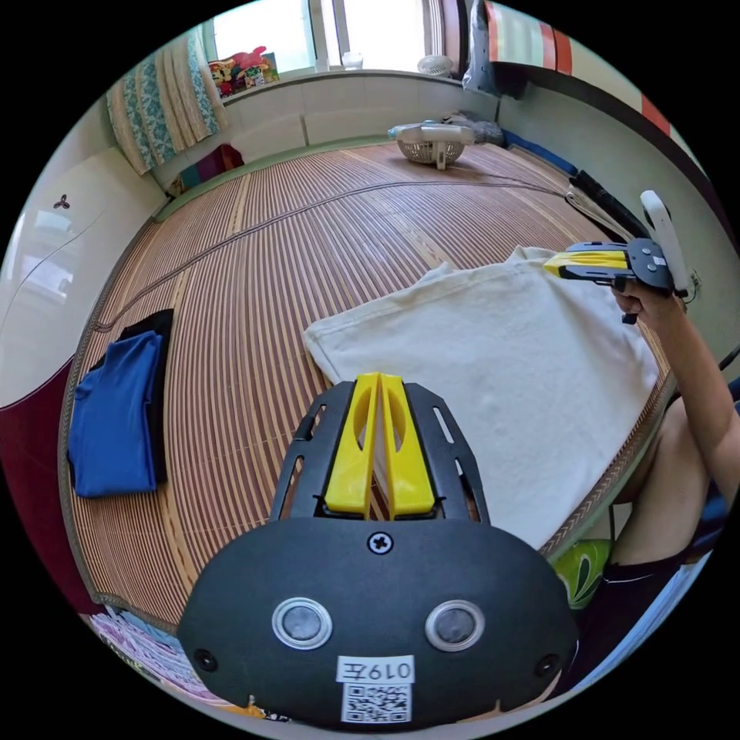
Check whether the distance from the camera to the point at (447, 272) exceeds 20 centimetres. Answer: yes
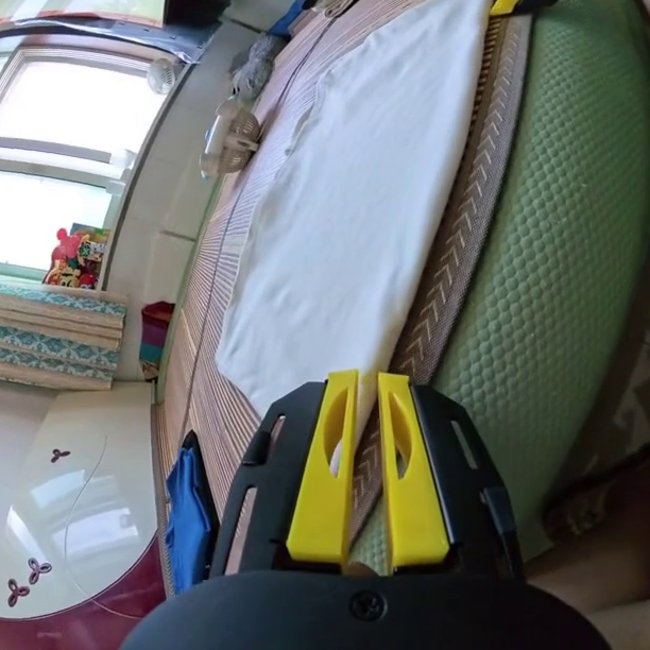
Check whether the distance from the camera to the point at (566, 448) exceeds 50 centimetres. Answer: no
